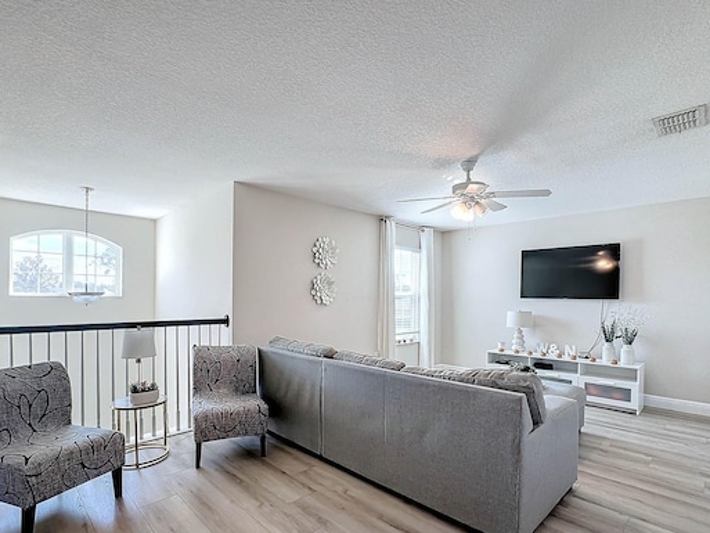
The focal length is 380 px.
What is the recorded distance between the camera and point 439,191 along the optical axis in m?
4.36

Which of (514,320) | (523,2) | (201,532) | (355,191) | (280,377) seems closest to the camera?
(523,2)

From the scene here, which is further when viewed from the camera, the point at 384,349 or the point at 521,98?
the point at 384,349

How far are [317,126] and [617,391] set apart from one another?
457 centimetres

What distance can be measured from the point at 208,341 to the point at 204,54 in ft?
10.2

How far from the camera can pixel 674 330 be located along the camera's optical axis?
14.8 feet

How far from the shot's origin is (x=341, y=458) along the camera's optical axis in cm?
285

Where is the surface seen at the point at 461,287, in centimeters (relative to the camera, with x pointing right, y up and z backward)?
(187, -38, -663)

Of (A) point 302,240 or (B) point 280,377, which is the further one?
(A) point 302,240

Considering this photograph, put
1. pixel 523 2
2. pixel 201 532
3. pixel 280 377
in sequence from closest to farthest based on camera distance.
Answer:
pixel 523 2 → pixel 201 532 → pixel 280 377

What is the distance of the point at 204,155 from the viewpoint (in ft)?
10.8

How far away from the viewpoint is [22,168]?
11.8ft

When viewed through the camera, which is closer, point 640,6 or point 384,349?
point 640,6

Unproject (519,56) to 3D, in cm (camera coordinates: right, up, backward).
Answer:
(81, 102, -192)

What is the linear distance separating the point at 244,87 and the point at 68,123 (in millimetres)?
1401

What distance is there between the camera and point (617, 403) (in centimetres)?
443

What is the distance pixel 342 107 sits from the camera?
246cm

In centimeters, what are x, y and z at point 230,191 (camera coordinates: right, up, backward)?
(-130, 77, -406)

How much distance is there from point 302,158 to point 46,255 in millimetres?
4055

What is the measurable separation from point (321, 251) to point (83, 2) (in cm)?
342

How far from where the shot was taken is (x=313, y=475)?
9.09 feet

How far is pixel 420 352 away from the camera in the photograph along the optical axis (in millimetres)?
6336

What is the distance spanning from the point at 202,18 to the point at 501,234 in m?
5.40
